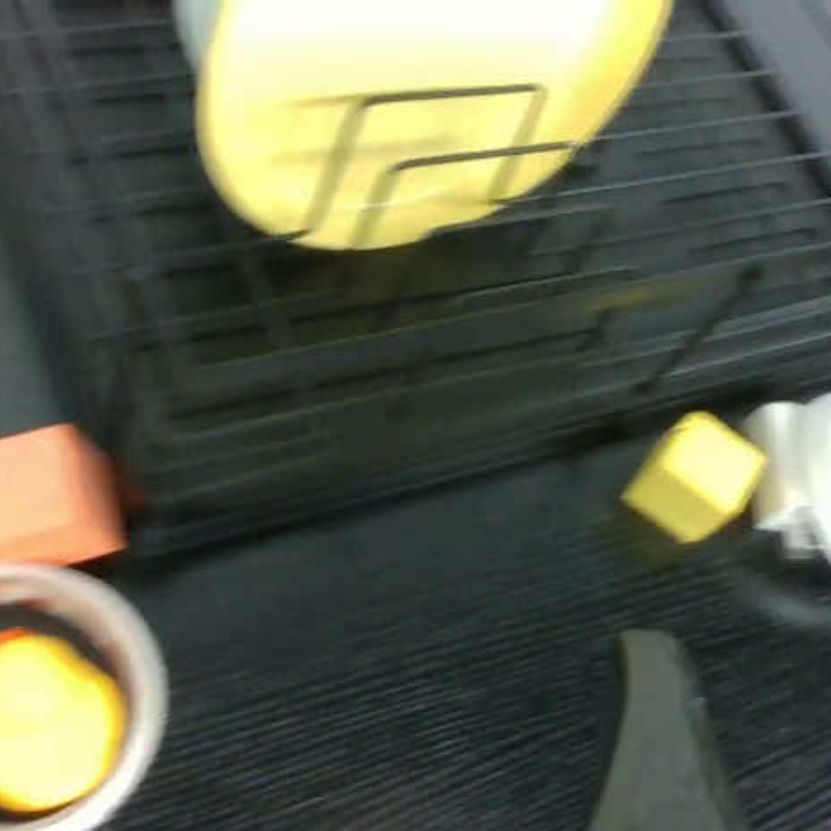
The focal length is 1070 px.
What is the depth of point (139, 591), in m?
0.392
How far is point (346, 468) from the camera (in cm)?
43.4
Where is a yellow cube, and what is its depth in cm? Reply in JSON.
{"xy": [693, 476], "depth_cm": 46.9}
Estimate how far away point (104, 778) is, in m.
0.346
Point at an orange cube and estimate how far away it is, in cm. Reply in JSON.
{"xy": [32, 493], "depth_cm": 35.9}
